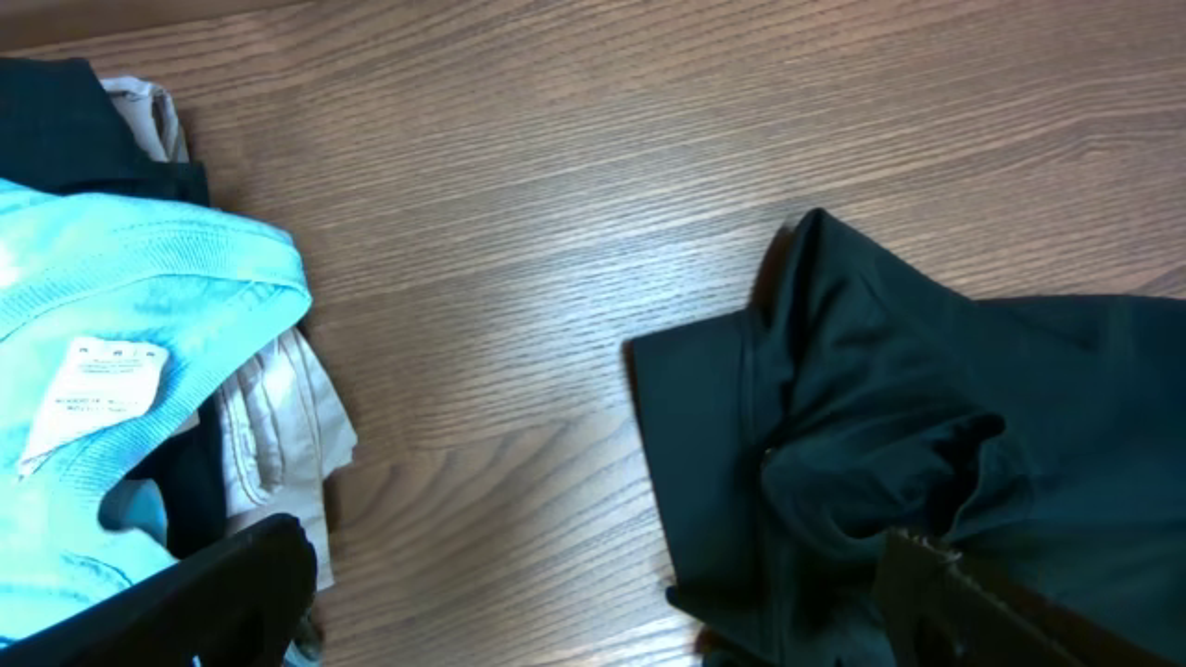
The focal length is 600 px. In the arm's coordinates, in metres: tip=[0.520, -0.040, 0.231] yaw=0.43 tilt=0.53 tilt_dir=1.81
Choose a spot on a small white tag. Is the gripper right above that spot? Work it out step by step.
Small white tag: at (100, 395)
Spot straight below the gripper: (543, 425)
Error right in the image: about -0.142 m
Error up in the image: about 0.019 m
Image right, in the arm's axes = (cos(yaw), sin(yaw)) = (cos(0.43), sin(0.43)) = (0.909, 0.417)
Image up, in the arm's axes = (-sin(yaw), cos(yaw)) = (-0.417, 0.909)
Move = error right * image right + error up * image up = -0.142 * (0.909, 0.417) + 0.019 * (-0.417, 0.909) = (-0.137, -0.042) m
Goal = tip + move = (0.520, -0.040) + (-0.137, -0.042) = (0.383, -0.082) m
Distance to move = sqrt((-0.137)^2 + (-0.042)^2) = 0.143 m
Lined up (within 0.02 m)? 0.143 >= 0.02, so no
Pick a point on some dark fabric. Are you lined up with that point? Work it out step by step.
Dark fabric: at (858, 410)
Spot straight below the gripper: (543, 425)
Error right in the image: about 0.176 m
Error up in the image: about 0.010 m
Image right, in the arm's axes = (cos(yaw), sin(yaw)) = (cos(0.43), sin(0.43)) = (0.909, 0.417)
Image up, in the arm's axes = (-sin(yaw), cos(yaw)) = (-0.417, 0.909)
Move = error right * image right + error up * image up = 0.176 * (0.909, 0.417) + 0.010 * (-0.417, 0.909) = (0.156, 0.082) m
Goal = tip + move = (0.520, -0.040) + (0.156, 0.082) = (0.676, 0.042) m
Distance to move = sqrt(0.156^2 + 0.082^2) = 0.176 m
Lined up (within 0.02 m)? 0.176 >= 0.02, so no
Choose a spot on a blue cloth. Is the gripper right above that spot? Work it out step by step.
Blue cloth: at (171, 275)
Spot straight below the gripper: (543, 425)
Error right in the image: about -0.137 m
Error up in the image: about 0.061 m
Image right, in the arm's axes = (cos(yaw), sin(yaw)) = (cos(0.43), sin(0.43)) = (0.909, 0.417)
Image up, in the arm's axes = (-sin(yaw), cos(yaw)) = (-0.417, 0.909)
Move = error right * image right + error up * image up = -0.137 * (0.909, 0.417) + 0.061 * (-0.417, 0.909) = (-0.150, -0.002) m
Goal = tip + move = (0.520, -0.040) + (-0.150, -0.002) = (0.370, -0.042) m
Distance to move = sqrt((-0.150)^2 + (-0.002)^2) = 0.150 m
Lined up (within 0.02 m)? 0.150 >= 0.02, so no
